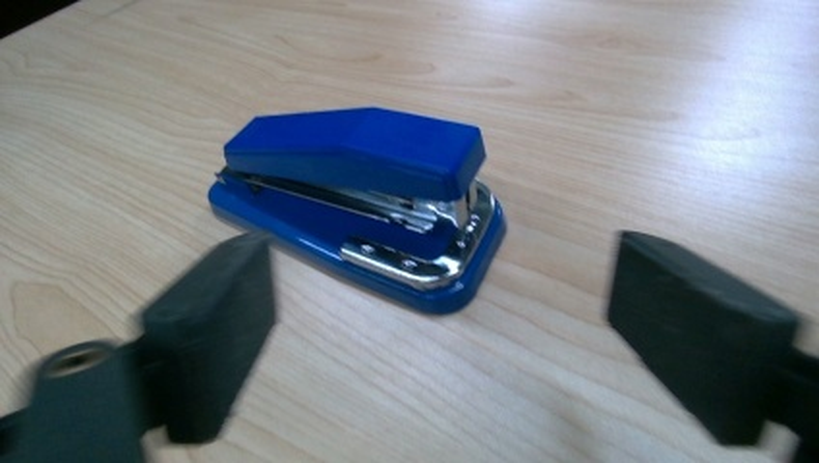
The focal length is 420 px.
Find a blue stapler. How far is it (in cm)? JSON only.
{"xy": [350, 180], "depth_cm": 14.5}
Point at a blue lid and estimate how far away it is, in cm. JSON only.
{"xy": [379, 149], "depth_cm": 13.2}
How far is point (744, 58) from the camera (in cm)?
22.2
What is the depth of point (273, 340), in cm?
15.7
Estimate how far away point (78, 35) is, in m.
0.375
